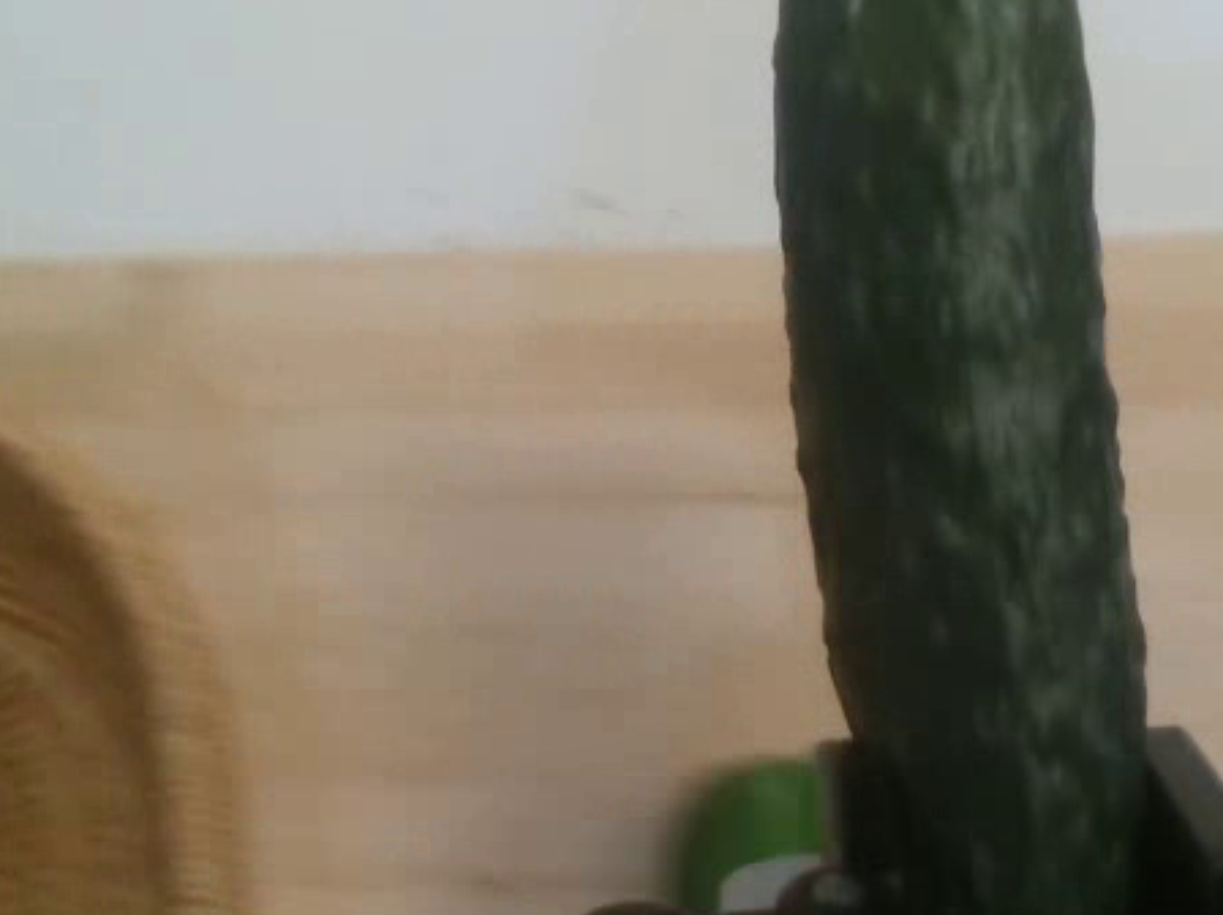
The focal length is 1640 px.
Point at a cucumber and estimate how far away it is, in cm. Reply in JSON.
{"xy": [949, 382], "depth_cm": 15.5}
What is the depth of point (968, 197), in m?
0.15
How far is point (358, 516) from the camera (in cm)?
40.7
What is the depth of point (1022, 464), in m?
0.16
